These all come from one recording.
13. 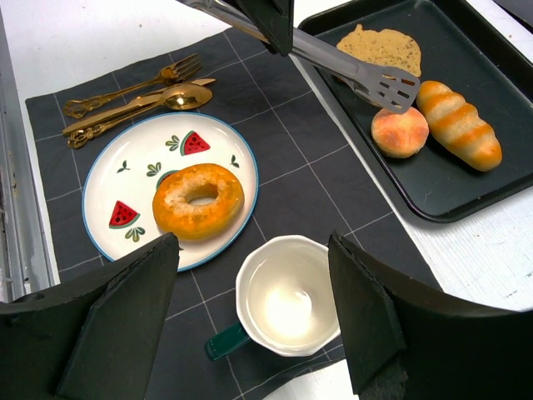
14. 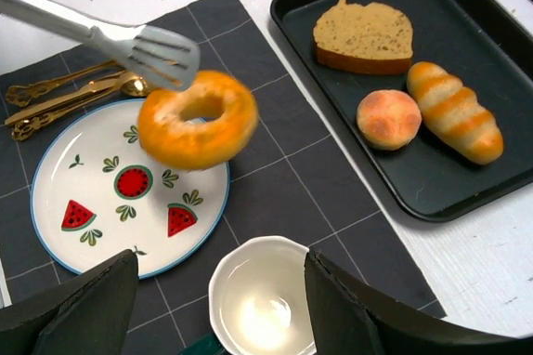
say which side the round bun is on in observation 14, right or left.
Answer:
Right
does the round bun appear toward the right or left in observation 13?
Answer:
Right
